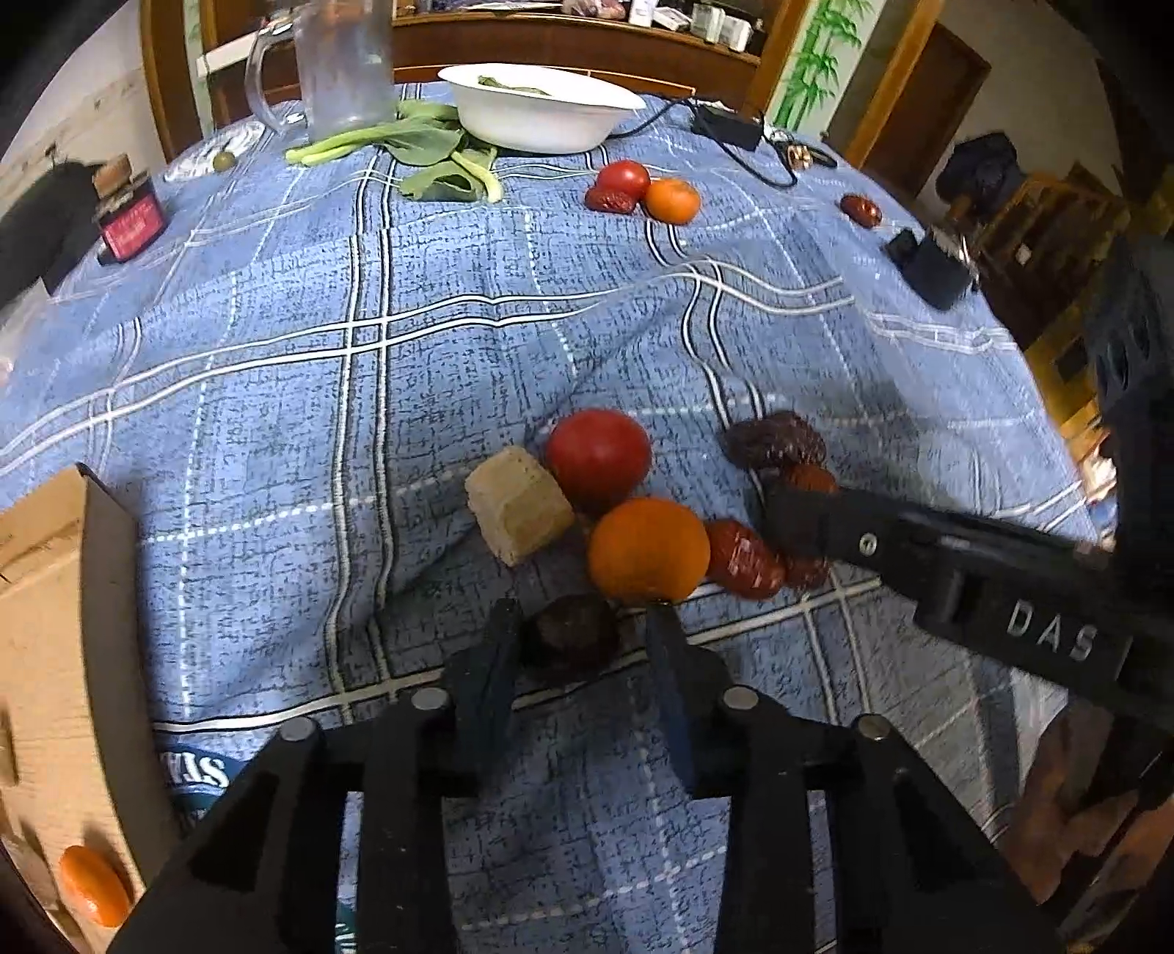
From this view, does the tan cube at (516, 505) appear wider than 1 cm? True or false?
True.
For a robot that picked up the lone date at (861, 210), which way would it carry it to reach the white bowl at (541, 109), left or right in the frame?
left
Measured against the red tomato at (597, 456), does the lone date at (861, 210) sit left or right in the frame?
right
To reach the lone date at (861, 210), does the tan cube at (516, 505) need to go left or right, judging by the image?
right
